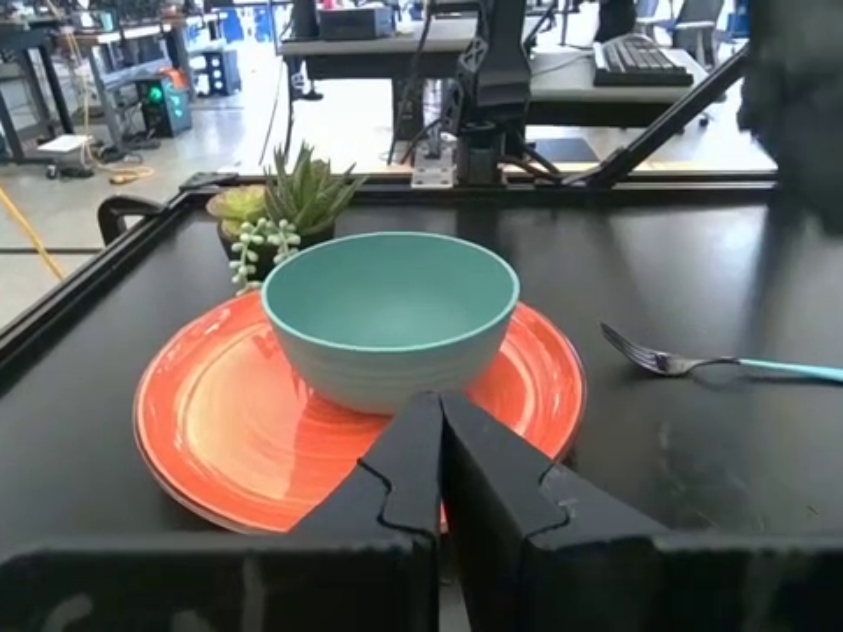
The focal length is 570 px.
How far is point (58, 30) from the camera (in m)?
3.61
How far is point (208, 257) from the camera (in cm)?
57.9
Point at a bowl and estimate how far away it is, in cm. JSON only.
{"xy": [390, 304], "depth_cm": 39.8}
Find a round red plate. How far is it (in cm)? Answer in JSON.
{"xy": [250, 446], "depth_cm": 31.9}
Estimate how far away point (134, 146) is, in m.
4.09
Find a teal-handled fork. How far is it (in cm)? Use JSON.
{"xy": [671, 366], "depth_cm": 38.6}
